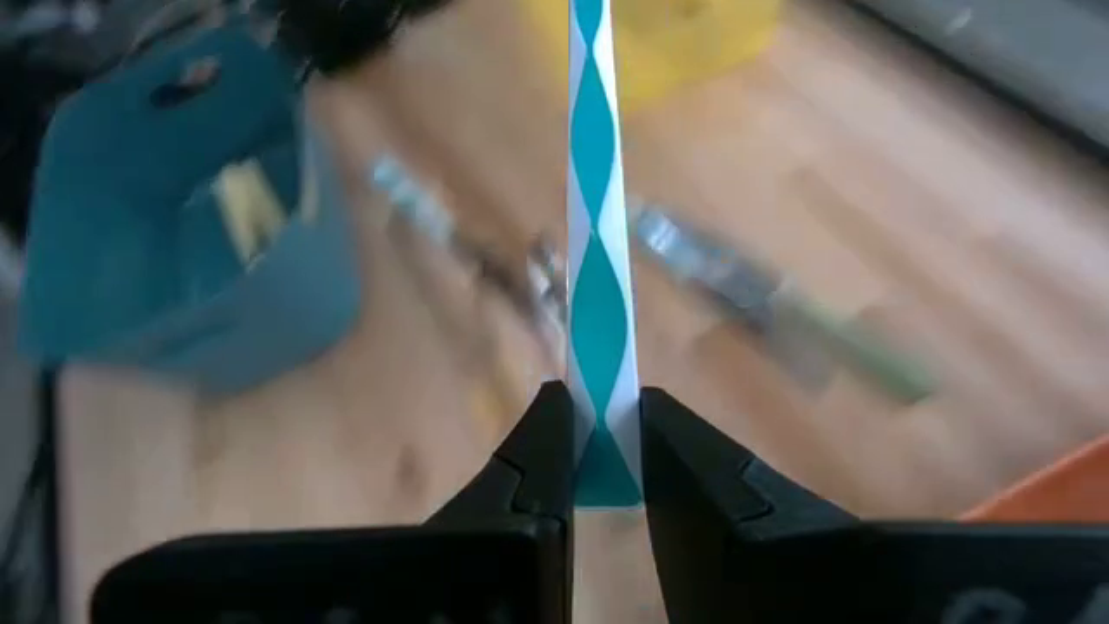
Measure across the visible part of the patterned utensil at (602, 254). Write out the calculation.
Real span ≈ 1.1 cm
Endpoints: (569, 256), (628, 253)
Span in pixels = sqrt((628 - 569)^2 + (256 - 253)^2) = 59 px
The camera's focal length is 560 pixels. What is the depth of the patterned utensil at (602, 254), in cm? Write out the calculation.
Depth = focal length * real span / span in pixels = 560 * 1.1 / 59 = 10.4 cm
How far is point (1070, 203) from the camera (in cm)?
35.2
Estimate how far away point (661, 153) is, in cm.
44.4
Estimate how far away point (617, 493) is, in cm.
9.4
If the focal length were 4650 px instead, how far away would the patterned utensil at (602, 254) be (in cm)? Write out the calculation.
Depth = focal length * real span / span in pixels = 4650 * 1.1 / 59 = 86.7 cm
